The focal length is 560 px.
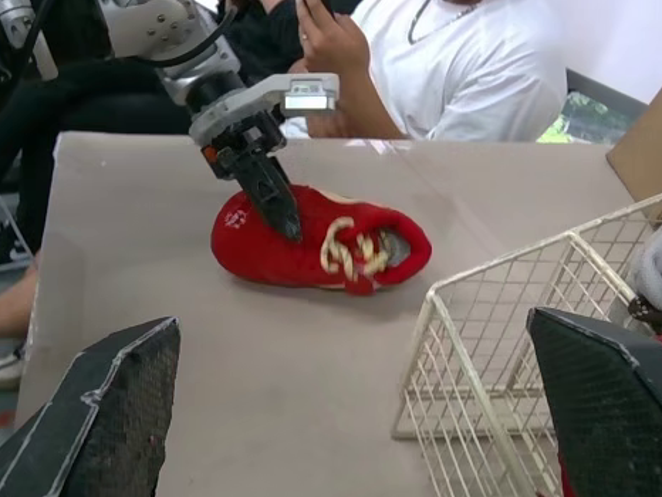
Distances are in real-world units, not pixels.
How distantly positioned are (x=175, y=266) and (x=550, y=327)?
364 millimetres

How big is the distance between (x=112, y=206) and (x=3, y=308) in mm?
777

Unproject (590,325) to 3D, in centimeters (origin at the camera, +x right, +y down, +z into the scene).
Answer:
(4.1, 1.2, 8.7)

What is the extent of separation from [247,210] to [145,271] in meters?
0.091

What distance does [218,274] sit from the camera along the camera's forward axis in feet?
1.382

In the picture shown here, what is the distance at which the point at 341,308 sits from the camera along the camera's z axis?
41.1 centimetres

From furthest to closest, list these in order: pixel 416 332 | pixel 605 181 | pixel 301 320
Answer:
pixel 605 181 → pixel 301 320 → pixel 416 332

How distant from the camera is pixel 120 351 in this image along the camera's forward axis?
78 mm

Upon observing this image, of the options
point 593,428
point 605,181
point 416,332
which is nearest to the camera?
point 593,428

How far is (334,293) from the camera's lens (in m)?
0.424

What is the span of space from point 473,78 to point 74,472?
0.862 metres

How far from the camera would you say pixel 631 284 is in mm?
227

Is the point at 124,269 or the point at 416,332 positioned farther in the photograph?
the point at 124,269

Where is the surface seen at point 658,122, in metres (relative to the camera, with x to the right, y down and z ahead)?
(0.392, -0.150, 0.679)

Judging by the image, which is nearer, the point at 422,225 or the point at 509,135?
the point at 422,225

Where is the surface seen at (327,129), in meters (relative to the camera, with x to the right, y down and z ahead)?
(-0.007, -0.176, 0.835)

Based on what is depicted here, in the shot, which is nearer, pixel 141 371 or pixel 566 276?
pixel 141 371

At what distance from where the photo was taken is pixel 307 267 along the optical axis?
40.1 centimetres

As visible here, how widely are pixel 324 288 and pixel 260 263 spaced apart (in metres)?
0.055

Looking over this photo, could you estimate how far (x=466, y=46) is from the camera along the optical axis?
0.846m

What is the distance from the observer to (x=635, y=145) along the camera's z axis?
0.710m

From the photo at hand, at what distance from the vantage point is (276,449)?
0.985 feet

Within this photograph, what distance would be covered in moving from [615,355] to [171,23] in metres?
0.383
